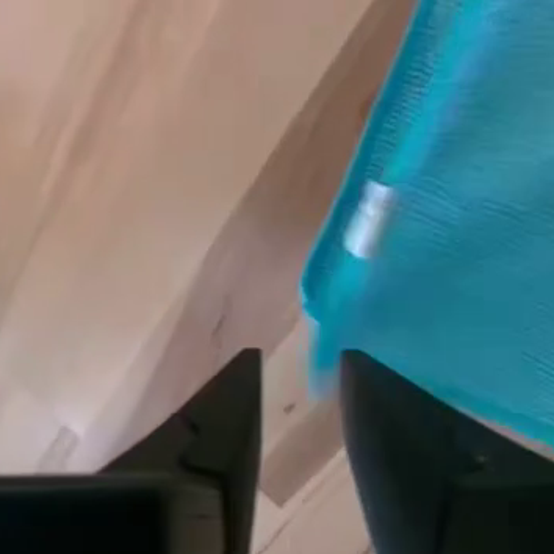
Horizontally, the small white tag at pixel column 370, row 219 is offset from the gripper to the right.
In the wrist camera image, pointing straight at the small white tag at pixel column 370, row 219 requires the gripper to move up.
